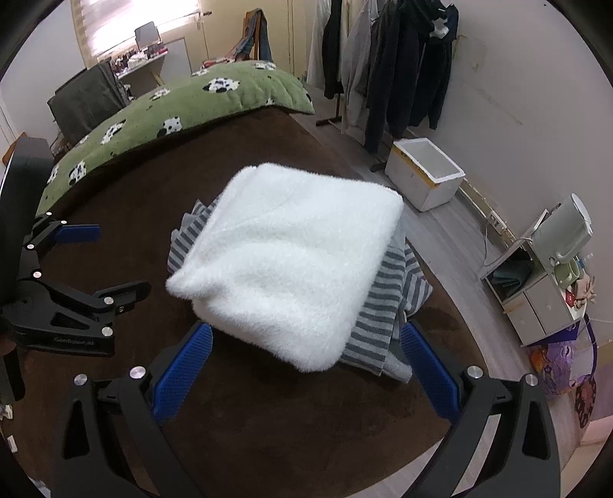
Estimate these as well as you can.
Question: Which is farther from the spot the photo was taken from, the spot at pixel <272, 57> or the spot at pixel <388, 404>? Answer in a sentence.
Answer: Depth comparison of the spot at pixel <272, 57> and the spot at pixel <388, 404>: the farther is the spot at pixel <272, 57>.

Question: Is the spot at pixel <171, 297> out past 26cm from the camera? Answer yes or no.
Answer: Yes

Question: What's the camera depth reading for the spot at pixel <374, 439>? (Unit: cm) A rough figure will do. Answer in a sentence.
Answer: From the viewpoint of this photo, the spot at pixel <374, 439> is 27cm away.

